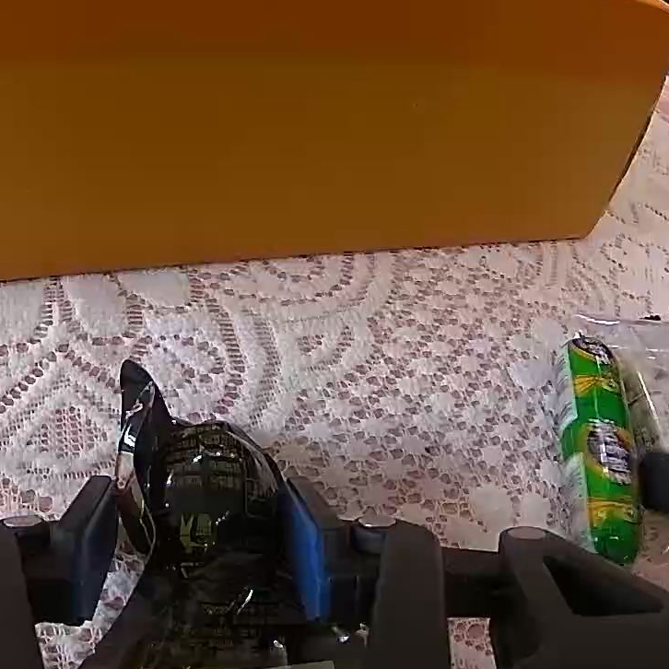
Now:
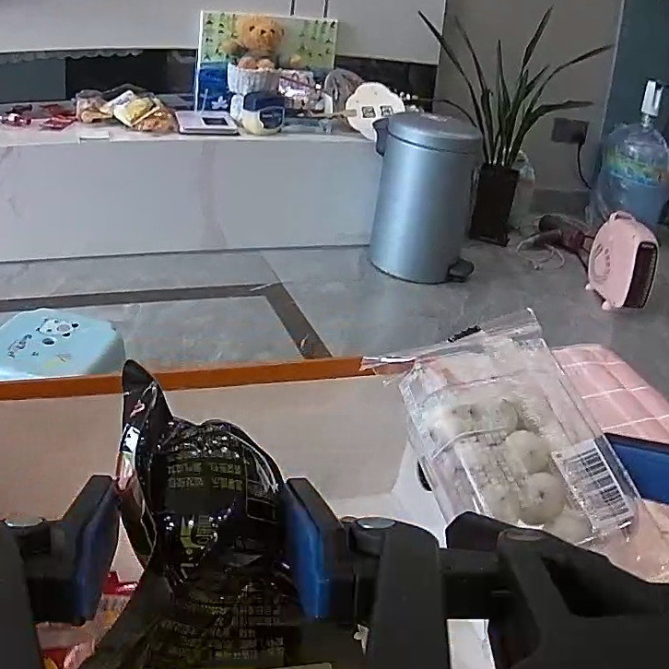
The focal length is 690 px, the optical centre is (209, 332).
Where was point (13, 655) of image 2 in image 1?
on the gripper
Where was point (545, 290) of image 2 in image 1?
hidden
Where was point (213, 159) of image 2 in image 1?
out of view
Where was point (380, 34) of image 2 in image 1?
out of view
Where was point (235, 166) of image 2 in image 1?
out of view
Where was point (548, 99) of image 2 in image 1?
out of view
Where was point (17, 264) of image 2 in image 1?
out of view
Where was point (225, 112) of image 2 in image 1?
out of view
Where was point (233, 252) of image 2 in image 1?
out of view
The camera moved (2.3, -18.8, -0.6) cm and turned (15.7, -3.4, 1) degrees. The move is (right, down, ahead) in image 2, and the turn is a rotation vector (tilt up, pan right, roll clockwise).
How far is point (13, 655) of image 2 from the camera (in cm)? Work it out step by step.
In image 1: it moves with the camera, so can't triangulate
Depth ≈ 6.7 cm
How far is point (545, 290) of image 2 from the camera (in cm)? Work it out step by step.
In image 1: hidden, so can't triangulate
Depth ≈ 172.3 cm
